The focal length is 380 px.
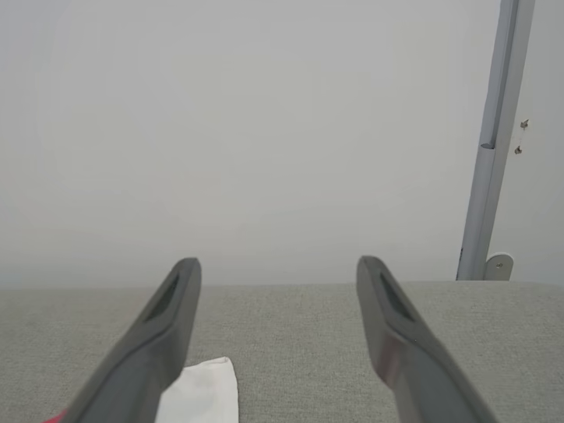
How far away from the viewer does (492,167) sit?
59.0cm

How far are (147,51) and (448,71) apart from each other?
1.244 feet

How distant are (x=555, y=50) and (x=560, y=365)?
0.416 metres

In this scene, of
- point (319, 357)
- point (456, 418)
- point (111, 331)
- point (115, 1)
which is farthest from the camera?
point (115, 1)

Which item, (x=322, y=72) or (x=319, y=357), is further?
(x=322, y=72)

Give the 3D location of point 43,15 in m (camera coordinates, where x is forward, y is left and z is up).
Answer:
(0.462, 0.298, 0.245)

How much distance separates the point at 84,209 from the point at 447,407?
0.607 m

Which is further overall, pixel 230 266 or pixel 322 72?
pixel 230 266

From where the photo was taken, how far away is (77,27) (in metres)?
0.467

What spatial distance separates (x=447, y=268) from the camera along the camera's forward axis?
604 mm

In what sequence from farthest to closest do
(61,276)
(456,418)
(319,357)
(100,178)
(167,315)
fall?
(61,276), (100,178), (319,357), (167,315), (456,418)

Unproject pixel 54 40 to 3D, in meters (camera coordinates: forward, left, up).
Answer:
(0.474, 0.289, 0.217)

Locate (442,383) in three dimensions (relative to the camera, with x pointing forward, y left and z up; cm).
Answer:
(7.0, -2.9, -3.1)

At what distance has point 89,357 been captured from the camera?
369 mm

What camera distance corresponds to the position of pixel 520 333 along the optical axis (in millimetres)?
375

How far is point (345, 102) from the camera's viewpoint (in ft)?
1.646

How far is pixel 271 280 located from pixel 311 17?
385 mm

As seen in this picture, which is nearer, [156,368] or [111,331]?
[156,368]

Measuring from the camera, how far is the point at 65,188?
1.845 ft

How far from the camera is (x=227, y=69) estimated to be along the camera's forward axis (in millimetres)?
486

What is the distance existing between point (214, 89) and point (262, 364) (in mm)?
338

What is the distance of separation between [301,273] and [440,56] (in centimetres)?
36.1

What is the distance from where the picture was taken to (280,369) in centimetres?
34.3
